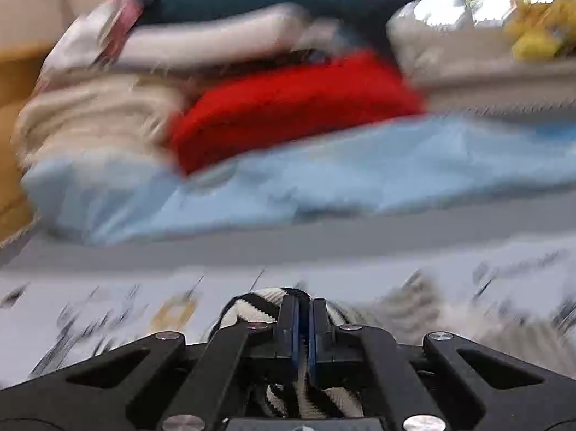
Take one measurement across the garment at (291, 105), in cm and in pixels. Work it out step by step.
Physical size ~ 14.5 cm
Edges: (282, 69), (300, 139)
Size in pixels = sqrt((300 - 282)**2 + (139 - 69)**2) = 72 px
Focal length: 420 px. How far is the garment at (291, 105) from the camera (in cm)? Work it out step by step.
Distance from the camera = focal length * physical size / size in pixels = 420 * 14.5 / 72 = 84.6 cm
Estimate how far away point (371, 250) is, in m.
0.494
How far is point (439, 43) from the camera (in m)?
1.164
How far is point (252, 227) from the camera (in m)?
0.658
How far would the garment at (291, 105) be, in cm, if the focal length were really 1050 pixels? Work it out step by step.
Distance from the camera = focal length * physical size / size in pixels = 1050 * 14.5 / 72 = 211.5 cm
